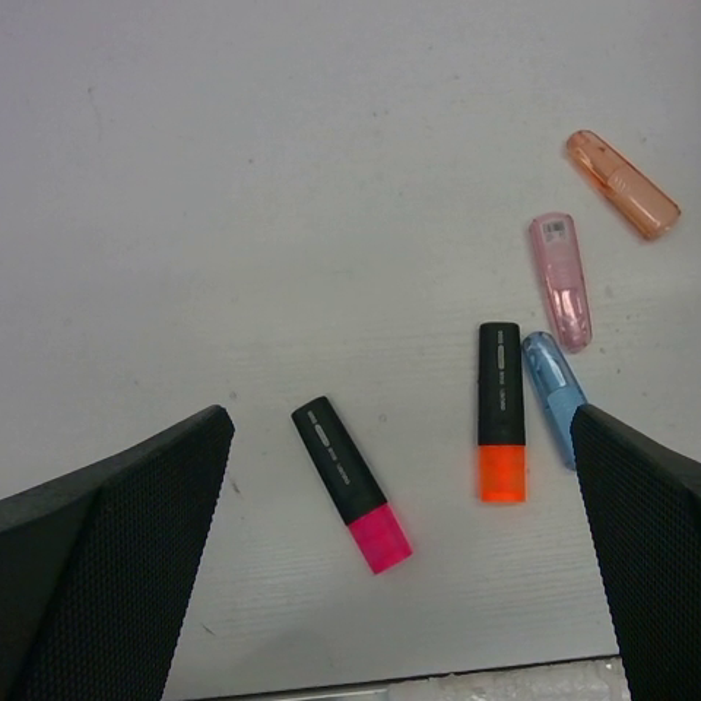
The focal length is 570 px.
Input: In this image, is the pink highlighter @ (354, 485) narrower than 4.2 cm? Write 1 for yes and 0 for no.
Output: 1
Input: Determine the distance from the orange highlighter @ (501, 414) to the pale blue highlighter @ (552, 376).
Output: roughly 3.8 cm
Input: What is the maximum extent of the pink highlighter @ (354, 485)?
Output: 10.4 cm end to end.
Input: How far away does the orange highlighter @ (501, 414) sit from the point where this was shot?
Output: Roughly 32.7 cm from the viewpoint.
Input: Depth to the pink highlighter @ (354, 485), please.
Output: 32.2 cm.
